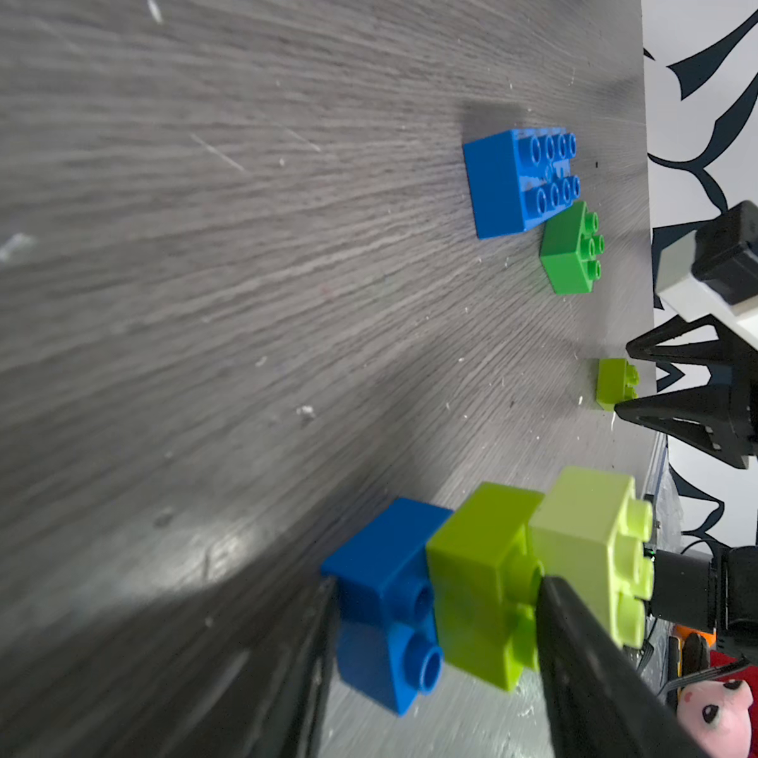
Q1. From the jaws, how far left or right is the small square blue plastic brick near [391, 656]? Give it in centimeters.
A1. 0.6 cm left

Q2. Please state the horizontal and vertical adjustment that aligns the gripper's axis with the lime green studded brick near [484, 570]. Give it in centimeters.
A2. 1.1 cm right and 2.0 cm up

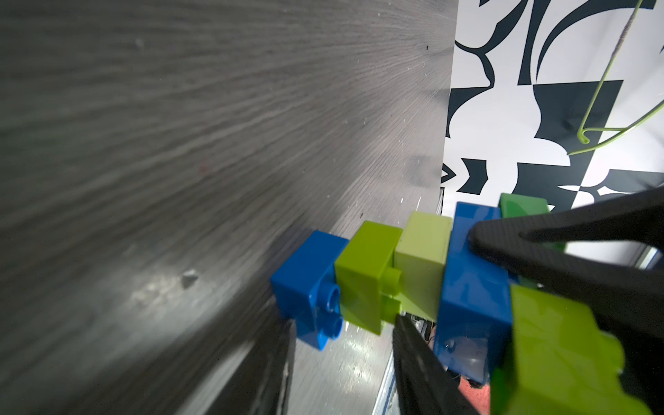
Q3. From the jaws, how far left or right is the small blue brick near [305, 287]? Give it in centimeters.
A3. 1.0 cm left

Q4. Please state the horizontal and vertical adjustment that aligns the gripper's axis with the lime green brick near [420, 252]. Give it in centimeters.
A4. 3.0 cm right and 3.5 cm up

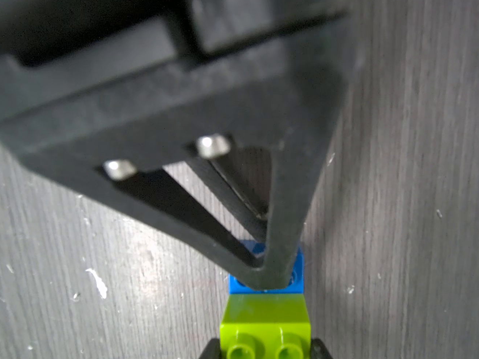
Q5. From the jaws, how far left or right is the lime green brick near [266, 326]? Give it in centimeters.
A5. 0.3 cm left

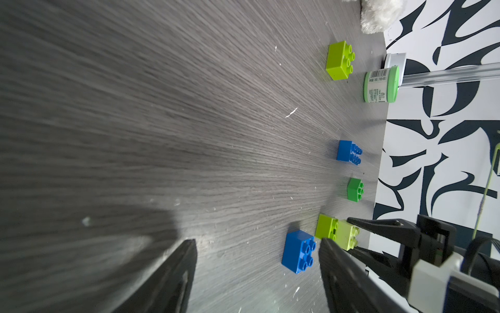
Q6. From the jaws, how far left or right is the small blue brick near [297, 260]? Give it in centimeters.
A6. 4.5 cm right

